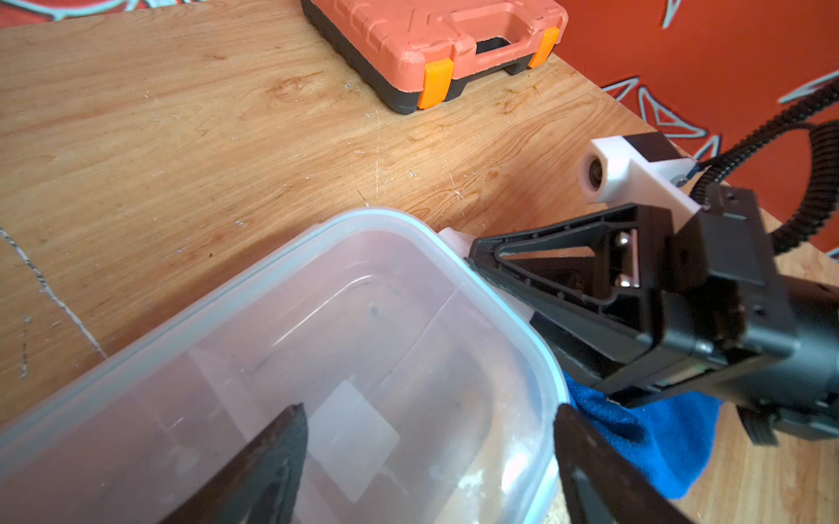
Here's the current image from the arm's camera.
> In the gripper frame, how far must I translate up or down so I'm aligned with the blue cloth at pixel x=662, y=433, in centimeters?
down: 7.4
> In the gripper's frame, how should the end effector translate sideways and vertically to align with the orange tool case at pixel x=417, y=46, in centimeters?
left: 0.5 / up: 12.3
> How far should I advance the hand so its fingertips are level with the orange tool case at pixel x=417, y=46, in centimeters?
24.0
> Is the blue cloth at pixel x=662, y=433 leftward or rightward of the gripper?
right
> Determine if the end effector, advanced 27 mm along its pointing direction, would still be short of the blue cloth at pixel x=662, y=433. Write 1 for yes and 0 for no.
1
